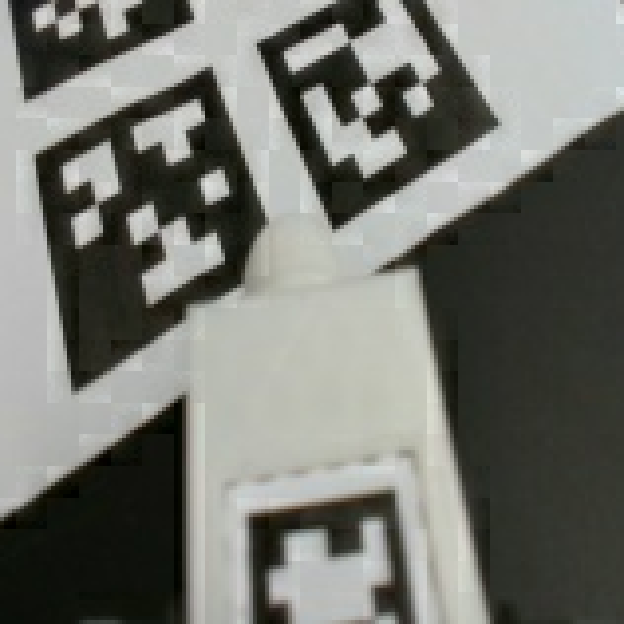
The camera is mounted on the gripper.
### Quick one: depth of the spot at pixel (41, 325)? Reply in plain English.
The spot at pixel (41, 325) lies at roughly 136 millimetres from the camera.

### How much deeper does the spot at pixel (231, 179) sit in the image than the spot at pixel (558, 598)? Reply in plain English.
Relative to the spot at pixel (558, 598), the spot at pixel (231, 179) is further back by 44 millimetres.

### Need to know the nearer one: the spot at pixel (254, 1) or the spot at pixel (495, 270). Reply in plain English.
The nearer to the camera, of the spot at pixel (254, 1) and the spot at pixel (495, 270), is the spot at pixel (495, 270).

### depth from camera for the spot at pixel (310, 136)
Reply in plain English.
The spot at pixel (310, 136) appears at a camera distance of 159 millimetres.

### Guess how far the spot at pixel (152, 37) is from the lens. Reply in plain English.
The spot at pixel (152, 37) sits 177 millimetres from the camera.

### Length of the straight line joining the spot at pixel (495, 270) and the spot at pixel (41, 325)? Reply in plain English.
The 3D distance between the spot at pixel (495, 270) and the spot at pixel (41, 325) comes to 101 millimetres.

